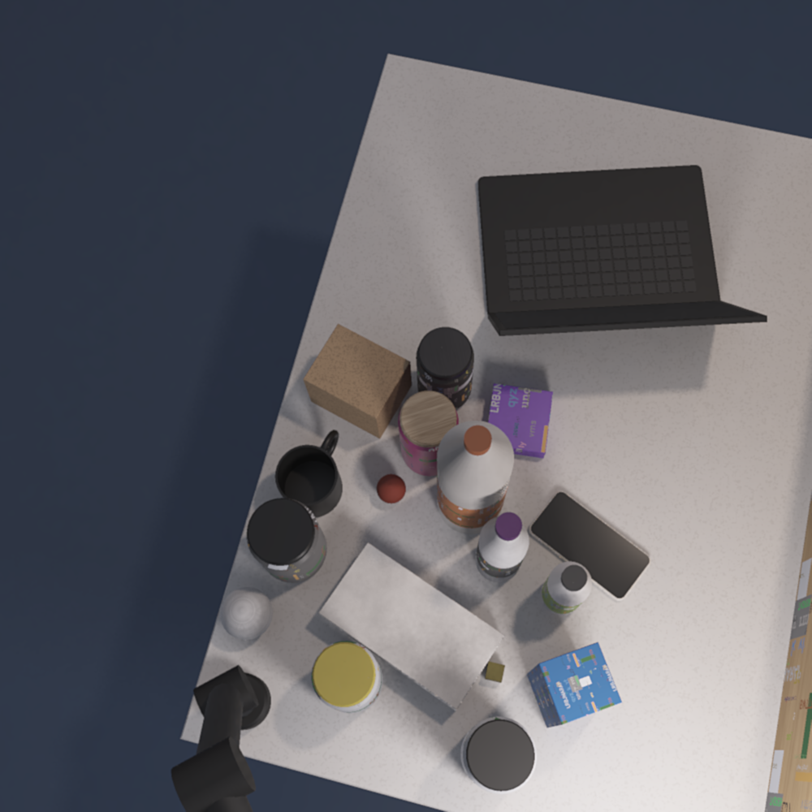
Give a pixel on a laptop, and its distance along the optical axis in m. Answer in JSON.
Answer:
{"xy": [600, 252], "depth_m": 1.552}

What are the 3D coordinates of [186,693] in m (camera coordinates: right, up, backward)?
(-0.440, -0.577, -2.172)

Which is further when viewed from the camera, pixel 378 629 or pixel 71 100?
pixel 71 100

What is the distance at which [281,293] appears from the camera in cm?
243.1

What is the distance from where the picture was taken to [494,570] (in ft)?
4.40

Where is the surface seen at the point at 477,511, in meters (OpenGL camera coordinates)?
(0.087, -0.127, -1.309)

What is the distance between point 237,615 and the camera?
4.453ft

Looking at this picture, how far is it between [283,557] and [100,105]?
1.68 meters

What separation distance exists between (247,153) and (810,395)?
4.978ft

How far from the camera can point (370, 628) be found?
1.36 m

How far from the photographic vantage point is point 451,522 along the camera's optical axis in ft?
4.63

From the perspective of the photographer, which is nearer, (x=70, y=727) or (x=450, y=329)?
(x=450, y=329)

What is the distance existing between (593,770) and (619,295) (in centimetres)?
64.0

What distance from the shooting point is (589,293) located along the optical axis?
1.53 meters

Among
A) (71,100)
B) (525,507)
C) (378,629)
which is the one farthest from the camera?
(71,100)

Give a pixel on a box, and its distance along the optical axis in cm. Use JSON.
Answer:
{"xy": [412, 626], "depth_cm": 136.5}

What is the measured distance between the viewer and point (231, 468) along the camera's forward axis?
2.31 meters

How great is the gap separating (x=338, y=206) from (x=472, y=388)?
1105mm

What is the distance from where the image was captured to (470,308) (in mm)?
1545
